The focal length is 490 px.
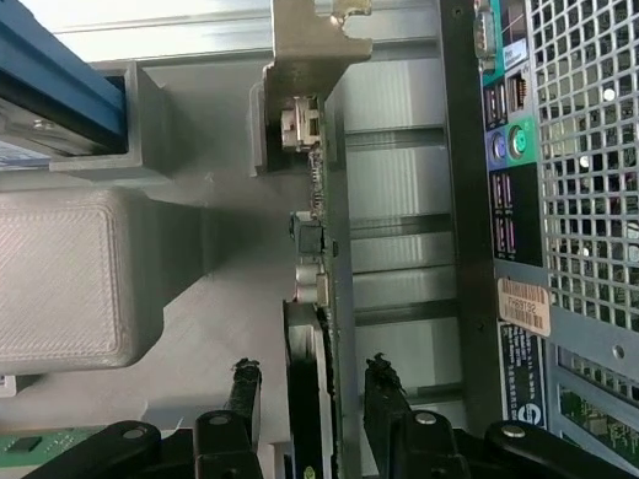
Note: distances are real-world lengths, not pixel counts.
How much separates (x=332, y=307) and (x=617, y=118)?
0.091 metres

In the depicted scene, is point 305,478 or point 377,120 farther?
point 377,120

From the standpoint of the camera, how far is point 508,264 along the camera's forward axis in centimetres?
19.6

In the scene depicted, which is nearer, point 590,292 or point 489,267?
point 590,292

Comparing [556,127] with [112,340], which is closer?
[112,340]

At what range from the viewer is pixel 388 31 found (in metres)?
0.218

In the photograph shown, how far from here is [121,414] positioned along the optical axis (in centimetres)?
21.0

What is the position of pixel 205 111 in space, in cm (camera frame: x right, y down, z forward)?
(-5.0, -5.7, 20.9)

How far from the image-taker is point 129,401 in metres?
0.210

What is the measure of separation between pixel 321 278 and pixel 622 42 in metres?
0.099

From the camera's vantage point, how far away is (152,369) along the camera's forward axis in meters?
0.211

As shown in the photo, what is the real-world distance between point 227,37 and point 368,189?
0.093m

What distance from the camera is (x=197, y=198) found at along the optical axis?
21.0 cm

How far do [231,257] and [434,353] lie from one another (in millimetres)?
103

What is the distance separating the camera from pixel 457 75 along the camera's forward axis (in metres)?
0.203

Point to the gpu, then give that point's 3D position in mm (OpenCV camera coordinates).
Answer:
(310, 448), at (-3, 61, 141)

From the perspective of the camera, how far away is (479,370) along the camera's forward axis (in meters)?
0.212

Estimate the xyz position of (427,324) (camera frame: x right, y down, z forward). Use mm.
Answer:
(49, 39, 226)
